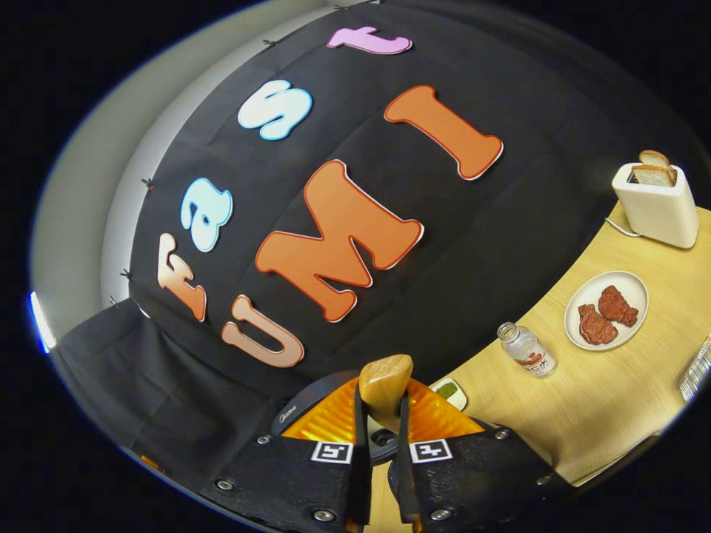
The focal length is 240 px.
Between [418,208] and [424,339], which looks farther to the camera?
[424,339]

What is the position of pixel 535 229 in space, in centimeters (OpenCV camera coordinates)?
(45.3, -11.1, 46.7)

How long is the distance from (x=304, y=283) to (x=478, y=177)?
51.5cm

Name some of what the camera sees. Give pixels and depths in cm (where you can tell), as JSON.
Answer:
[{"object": "bottle", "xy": [526, 350], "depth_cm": 29.3}, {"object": "wooden spoon", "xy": [385, 381], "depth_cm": 10.3}, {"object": "toaster", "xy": [656, 200]}]

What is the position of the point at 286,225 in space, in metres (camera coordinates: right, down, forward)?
(-0.170, -0.114, 0.554)

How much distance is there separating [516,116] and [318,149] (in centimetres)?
51.7

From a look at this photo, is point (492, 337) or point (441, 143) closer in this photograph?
point (441, 143)

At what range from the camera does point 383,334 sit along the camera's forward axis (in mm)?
618

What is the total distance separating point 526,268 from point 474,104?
502 mm

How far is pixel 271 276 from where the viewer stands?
1.987ft

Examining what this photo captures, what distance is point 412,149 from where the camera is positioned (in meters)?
0.47

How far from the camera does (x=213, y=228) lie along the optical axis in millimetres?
602

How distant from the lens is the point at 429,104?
41.7cm

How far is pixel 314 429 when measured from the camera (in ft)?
0.25

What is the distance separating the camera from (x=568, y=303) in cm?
39.2

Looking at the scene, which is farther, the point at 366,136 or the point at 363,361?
the point at 363,361

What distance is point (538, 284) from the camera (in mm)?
504

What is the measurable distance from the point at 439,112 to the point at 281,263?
0.58 meters
